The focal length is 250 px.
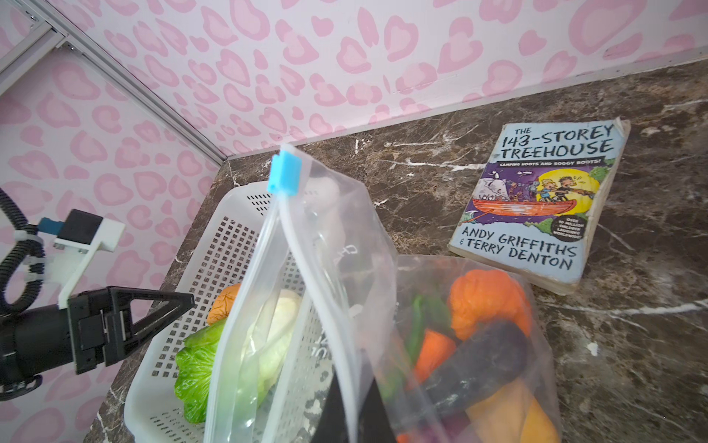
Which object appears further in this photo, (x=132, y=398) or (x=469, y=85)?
(x=469, y=85)

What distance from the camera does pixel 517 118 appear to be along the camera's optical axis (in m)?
0.383

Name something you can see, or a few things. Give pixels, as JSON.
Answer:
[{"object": "floppy zip-top bag", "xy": [345, 237]}]

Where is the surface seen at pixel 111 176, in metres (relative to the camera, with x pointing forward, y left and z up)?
(0.595, 0.577, 0.105)

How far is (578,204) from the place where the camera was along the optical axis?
26.8 cm

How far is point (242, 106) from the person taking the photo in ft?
2.000

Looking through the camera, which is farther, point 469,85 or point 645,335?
point 469,85

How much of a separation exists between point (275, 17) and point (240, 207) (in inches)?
12.28

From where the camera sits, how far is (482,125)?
1.329 ft

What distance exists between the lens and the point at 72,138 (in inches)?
21.22

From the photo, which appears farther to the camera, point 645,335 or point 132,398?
point 132,398

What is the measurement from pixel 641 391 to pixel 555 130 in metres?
0.271

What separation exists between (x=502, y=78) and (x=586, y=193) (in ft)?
0.817

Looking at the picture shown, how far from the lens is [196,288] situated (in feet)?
1.331

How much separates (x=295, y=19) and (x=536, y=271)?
494 mm

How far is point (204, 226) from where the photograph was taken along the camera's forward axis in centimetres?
66.0

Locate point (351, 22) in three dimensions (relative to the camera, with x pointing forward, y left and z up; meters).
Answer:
(0.402, 0.001, 0.304)

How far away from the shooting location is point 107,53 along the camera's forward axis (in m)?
0.563
